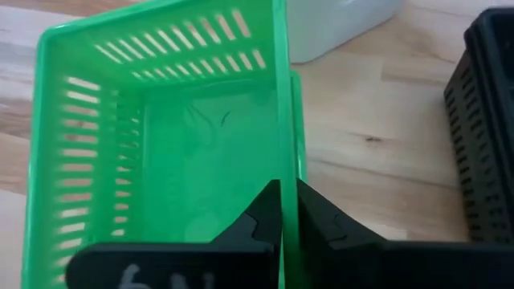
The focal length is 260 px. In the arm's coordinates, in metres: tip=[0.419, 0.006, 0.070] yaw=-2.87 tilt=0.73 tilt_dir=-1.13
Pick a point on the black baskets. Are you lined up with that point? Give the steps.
Black baskets: pixel (490, 120)
Going straight down, the gripper lands at: (283, 189)
Error right in the image ~ 0.115 m
Error up in the image ~ 0.043 m
Image right, in the arm's axes = (cos(yaw), sin(yaw)) = (cos(-2.87), sin(-2.87)) = (-0.963, -0.268)
Image up, in the arm's axes = (-sin(yaw), cos(yaw)) = (0.268, -0.963)
Move = error right * image right + error up * image up = 0.115 * (-0.963, -0.268) + 0.043 * (0.268, -0.963) = (-0.099, -0.072) m
Goal = tip + move = (0.419, 0.006) + (-0.099, -0.072) = (0.320, -0.066) m
Distance to move = sqrt((-0.099)**2 + (-0.072)**2) = 0.122 m
Lined up (within 0.02 m)? 0.122 >= 0.02, so no
